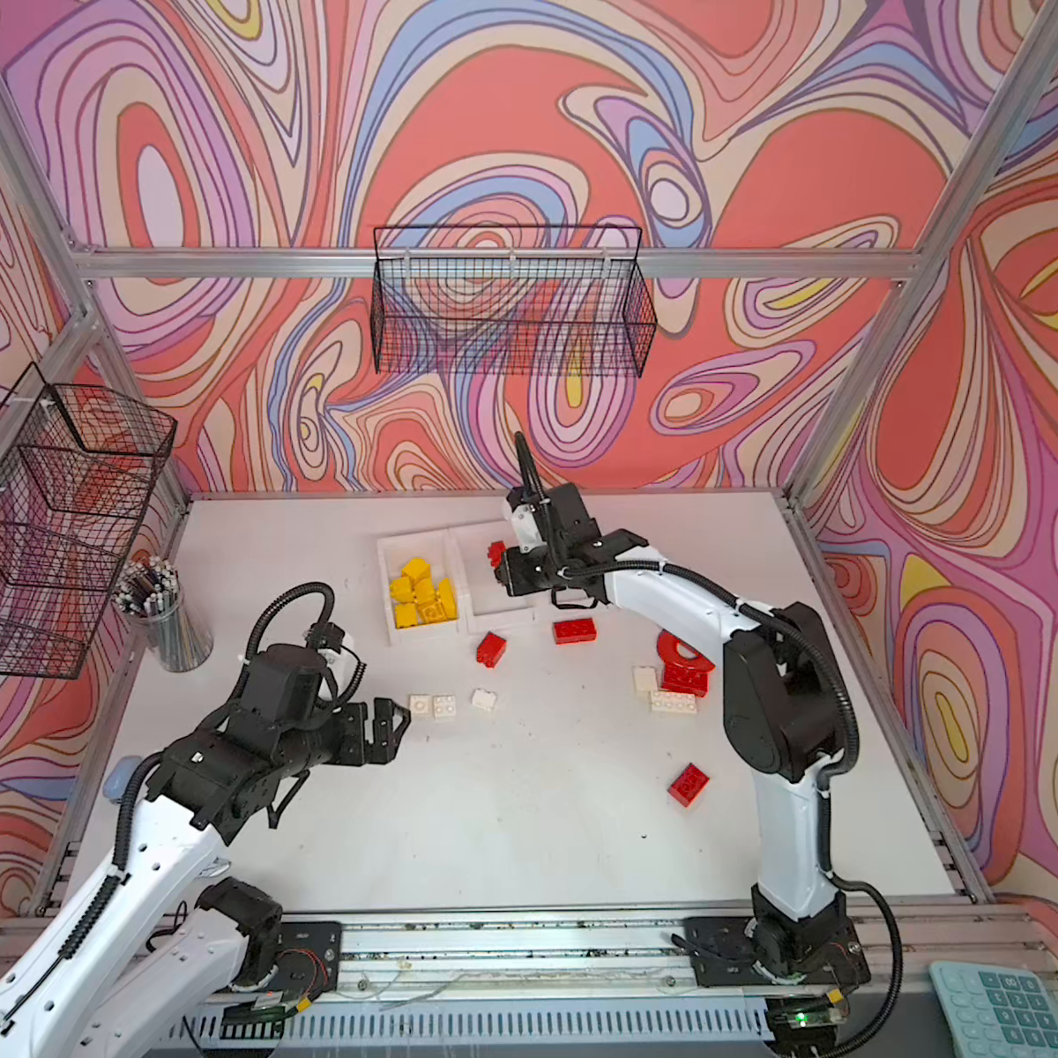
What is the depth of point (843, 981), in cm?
72.5
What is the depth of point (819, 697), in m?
0.558
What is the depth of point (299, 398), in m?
1.132
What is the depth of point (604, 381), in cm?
111.9
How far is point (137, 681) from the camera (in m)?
0.986
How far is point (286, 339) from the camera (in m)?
1.046
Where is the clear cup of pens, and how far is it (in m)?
(149, 592), 0.885 m
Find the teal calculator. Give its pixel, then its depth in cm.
(1010, 1013), 69.7 cm
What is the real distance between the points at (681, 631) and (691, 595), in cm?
3.8
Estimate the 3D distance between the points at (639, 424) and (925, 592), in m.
0.514
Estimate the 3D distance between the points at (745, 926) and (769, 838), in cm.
20.9
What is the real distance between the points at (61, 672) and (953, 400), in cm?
117.4
